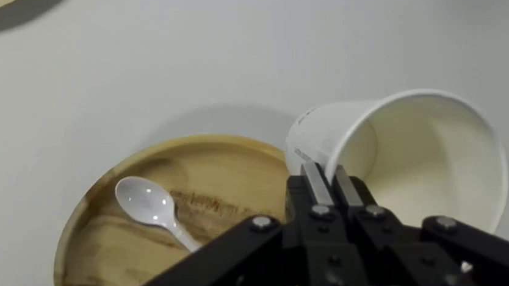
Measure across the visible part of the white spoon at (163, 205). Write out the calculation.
Actual size ≈ 3.3 cm
Edges: (152, 225), (170, 193)
Size in pixels = √((170 - 152)² + (225 - 193)²) = 37 px
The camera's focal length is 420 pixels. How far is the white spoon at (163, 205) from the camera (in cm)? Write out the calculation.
Distance = focal length × actual size / size in pixels = 420 × 3.3 / 37 = 37.5 cm
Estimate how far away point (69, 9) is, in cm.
32.1
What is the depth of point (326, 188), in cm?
14.8
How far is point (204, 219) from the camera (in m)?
0.368
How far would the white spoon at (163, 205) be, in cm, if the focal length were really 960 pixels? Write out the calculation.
Distance = focal length × actual size / size in pixels = 960 × 3.3 / 37 = 85.6 cm
